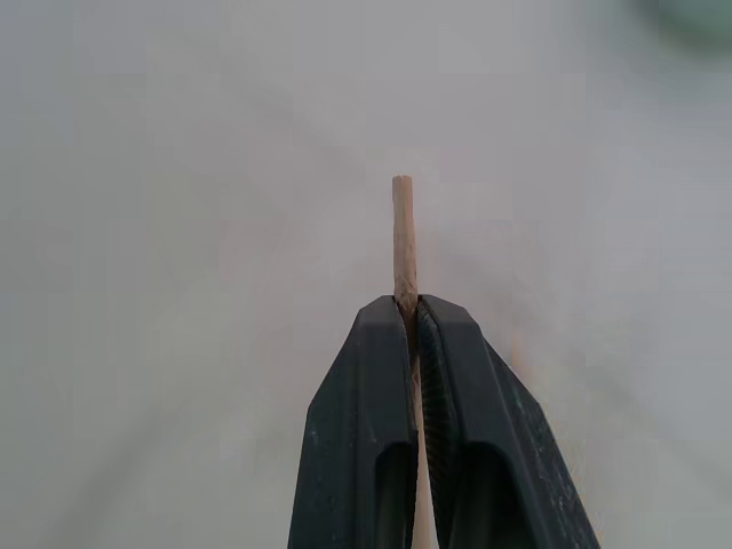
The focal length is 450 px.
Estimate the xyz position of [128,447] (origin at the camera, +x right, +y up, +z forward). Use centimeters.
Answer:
(-7.3, -5.2, 13.7)

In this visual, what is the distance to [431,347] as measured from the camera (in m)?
0.08

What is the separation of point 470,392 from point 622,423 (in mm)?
153

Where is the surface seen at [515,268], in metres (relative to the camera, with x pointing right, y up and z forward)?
(0.065, 0.005, 0.195)

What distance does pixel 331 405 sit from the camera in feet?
0.21

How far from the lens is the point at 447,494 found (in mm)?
66

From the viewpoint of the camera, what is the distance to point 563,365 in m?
0.19

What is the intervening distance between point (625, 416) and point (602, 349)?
0.093 feet

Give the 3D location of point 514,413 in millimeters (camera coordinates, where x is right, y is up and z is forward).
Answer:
(21, -19, 64)

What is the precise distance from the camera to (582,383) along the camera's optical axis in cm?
18.5

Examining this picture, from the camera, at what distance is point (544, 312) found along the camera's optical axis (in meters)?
0.19

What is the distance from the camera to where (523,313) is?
0.621ft

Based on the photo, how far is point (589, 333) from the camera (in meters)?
0.19

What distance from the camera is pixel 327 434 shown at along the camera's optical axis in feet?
0.20

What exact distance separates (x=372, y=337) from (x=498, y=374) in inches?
0.81
